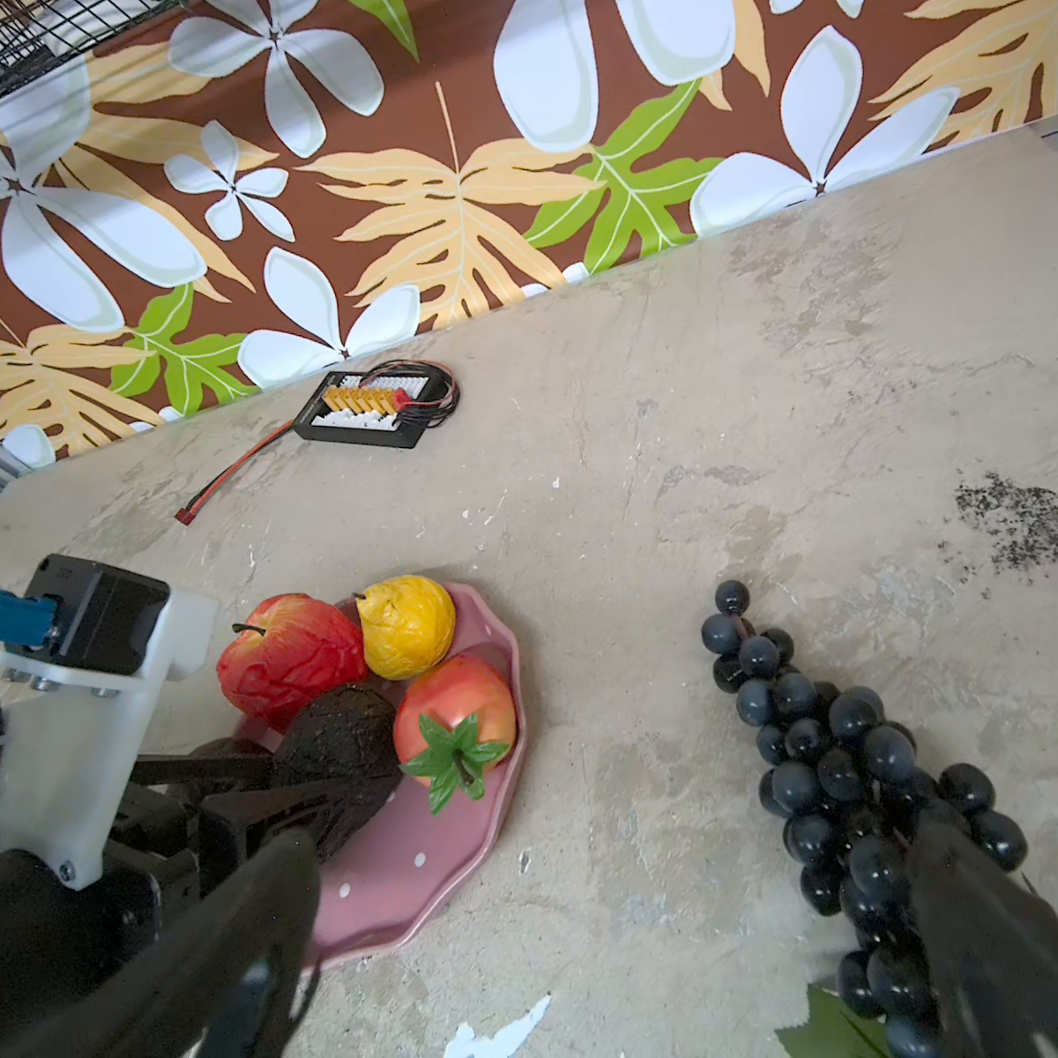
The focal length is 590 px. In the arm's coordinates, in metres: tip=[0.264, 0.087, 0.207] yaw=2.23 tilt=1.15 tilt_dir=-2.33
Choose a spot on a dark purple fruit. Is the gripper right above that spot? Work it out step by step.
Dark purple fruit: at (995, 831)
Spot straight below the gripper: (762, 965)
Gap right in the picture ≈ 0.089 m
Gap up in the picture ≈ 0.031 m
Picture right, in the arm's axes = (cos(yaw), sin(yaw)) = (cos(2.23), sin(2.23)) = (-0.612, 0.790)
Picture up, in the arm's axes = (-sin(yaw), cos(yaw)) = (-0.790, -0.612)
Move = gap right × picture right + gap up × picture up = 0.089 × (-0.612, 0.790) + 0.031 × (-0.790, -0.612) = (-0.079, 0.051) m
Goal = tip + move = (0.264, 0.087) + (-0.079, 0.051) = (0.185, 0.138) m
Distance to move = √((-0.079)² + 0.051²) = 0.094 m
Lined up (within 0.02 m)? 0.094 ≥ 0.02, so no
